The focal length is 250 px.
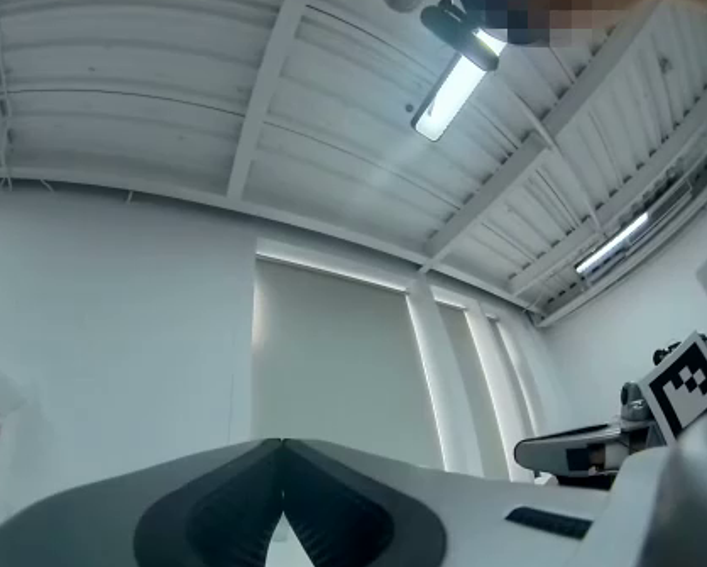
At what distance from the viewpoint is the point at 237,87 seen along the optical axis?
1216 millimetres

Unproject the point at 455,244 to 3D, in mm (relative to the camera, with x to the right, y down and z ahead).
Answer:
(1002, -385, 2526)

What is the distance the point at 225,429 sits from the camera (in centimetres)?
91.5

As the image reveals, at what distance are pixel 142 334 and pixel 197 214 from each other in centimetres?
99.6

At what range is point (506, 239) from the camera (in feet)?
9.603

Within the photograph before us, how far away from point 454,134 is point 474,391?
2352mm

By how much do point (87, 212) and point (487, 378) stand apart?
13.041 ft

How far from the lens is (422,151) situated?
188.1 cm

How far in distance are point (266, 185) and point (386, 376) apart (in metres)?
1.699

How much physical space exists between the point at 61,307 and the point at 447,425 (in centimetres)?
268.2

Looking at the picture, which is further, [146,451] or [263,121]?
[263,121]

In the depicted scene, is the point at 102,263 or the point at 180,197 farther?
the point at 180,197

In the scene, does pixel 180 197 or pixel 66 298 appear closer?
pixel 66 298

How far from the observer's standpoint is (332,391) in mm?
1544

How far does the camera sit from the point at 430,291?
105.32 inches

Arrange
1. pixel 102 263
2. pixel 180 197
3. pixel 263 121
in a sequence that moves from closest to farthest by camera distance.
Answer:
pixel 102 263
pixel 263 121
pixel 180 197

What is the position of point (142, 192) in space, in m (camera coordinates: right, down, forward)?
(-1.471, -0.725, 1.415)

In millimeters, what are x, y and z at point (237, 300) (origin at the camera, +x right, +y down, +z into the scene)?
(-661, 90, 1356)

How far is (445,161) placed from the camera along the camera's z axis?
1.988m

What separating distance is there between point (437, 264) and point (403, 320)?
73.3 cm

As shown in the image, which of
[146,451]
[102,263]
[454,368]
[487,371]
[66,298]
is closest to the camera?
[146,451]

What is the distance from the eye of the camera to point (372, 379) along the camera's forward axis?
1.792 metres

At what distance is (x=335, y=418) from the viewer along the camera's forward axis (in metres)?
1.442
